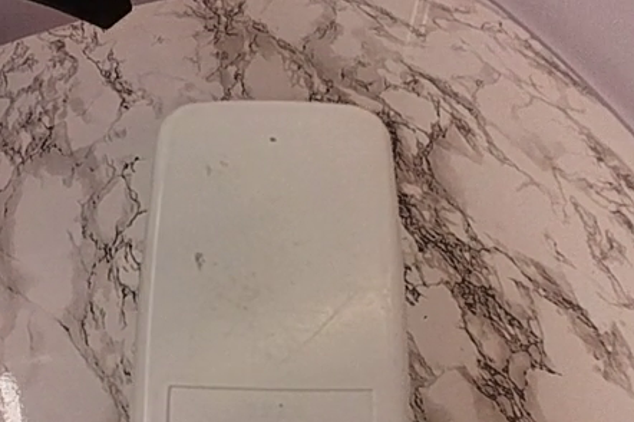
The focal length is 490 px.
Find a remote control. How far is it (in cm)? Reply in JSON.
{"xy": [264, 362], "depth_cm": 8.9}
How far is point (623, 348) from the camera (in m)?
0.278
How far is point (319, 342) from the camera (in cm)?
9.0
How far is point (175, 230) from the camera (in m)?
0.098
